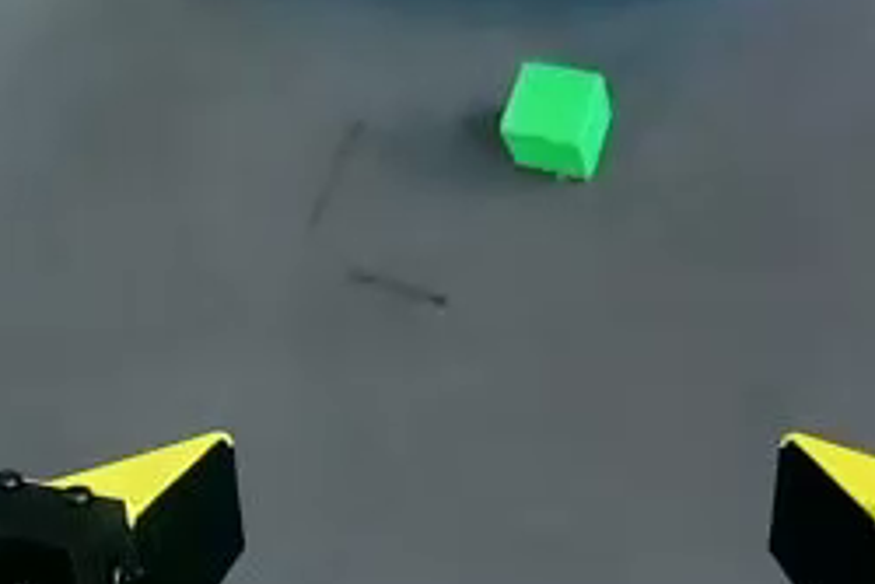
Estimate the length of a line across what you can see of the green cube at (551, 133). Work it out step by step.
True span ≈ 4.1 cm
Edge pixels: (542, 171), (569, 63)
Span in the image = √((569 - 542)² + (171 - 63)²) = 111 px
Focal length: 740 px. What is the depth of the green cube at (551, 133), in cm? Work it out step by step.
Depth = focal length × true span / span in the image = 740 × 4.1 / 111 = 27.3 cm
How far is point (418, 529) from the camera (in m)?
0.239
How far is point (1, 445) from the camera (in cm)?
28.6
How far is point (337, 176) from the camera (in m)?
0.304
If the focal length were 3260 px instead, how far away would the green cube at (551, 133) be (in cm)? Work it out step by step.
Depth = focal length × true span / span in the image = 3260 × 4.1 / 111 = 120.4 cm
